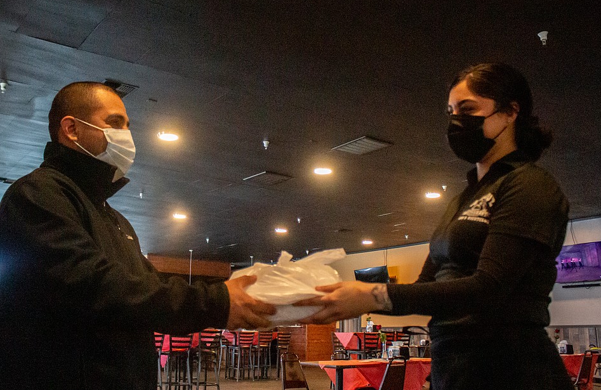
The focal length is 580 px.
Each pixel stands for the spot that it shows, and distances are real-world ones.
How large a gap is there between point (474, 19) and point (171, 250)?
1260 cm

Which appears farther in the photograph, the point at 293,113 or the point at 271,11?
the point at 293,113

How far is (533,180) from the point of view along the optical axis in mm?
1229

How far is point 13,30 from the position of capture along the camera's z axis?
4.18m

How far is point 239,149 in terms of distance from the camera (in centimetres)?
690

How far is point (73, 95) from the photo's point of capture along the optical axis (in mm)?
1537

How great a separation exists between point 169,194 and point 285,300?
825 centimetres

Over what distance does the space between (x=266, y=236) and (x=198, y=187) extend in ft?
15.0

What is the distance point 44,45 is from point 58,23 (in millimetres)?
398

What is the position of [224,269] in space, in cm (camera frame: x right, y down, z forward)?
(-232, 228, 1764)

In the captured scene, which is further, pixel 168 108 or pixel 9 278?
pixel 168 108

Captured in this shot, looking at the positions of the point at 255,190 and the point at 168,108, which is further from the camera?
the point at 255,190

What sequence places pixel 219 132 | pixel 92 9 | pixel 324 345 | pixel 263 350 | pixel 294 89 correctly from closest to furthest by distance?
pixel 92 9
pixel 294 89
pixel 219 132
pixel 263 350
pixel 324 345

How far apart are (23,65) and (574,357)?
6699 mm

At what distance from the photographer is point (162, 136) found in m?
6.42

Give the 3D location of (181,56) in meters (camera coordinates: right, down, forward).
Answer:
(-0.94, -1.10, 4.55)

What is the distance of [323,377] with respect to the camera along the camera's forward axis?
38.8 feet

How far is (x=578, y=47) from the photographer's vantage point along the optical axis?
444cm

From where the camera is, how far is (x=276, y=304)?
124 cm

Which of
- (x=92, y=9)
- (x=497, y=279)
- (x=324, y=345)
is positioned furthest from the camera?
(x=324, y=345)

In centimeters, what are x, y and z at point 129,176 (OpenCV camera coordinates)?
(-238, -26, 792)

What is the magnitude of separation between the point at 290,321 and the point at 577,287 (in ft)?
37.9

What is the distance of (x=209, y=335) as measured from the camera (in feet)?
27.1
